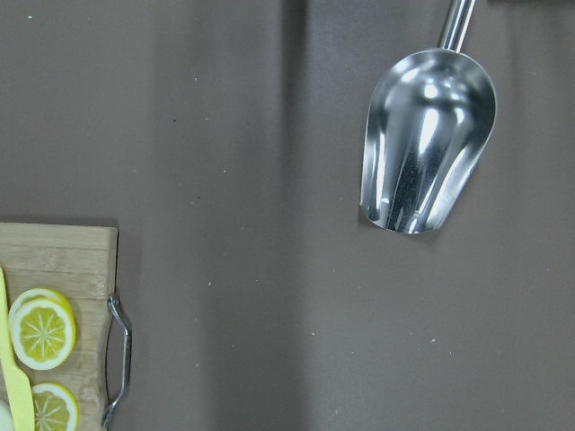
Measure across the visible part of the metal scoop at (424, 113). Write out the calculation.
True size ≈ 9.5 cm
Opposite edges: (370, 105), (492, 125)
Apparent size = √((492 - 370)² + (125 - 105)²) = 124 px
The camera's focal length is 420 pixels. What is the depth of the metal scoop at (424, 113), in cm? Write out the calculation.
Depth = focal length · true size / apparent size = 420 · 9.5 / 124 = 32.2 cm
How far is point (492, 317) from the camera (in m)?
0.351
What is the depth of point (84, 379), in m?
0.364
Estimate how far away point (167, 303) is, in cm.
37.8
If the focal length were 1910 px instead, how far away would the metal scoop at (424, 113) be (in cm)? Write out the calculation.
Depth = focal length · true size / apparent size = 1910 · 9.5 / 124 = 146.3 cm
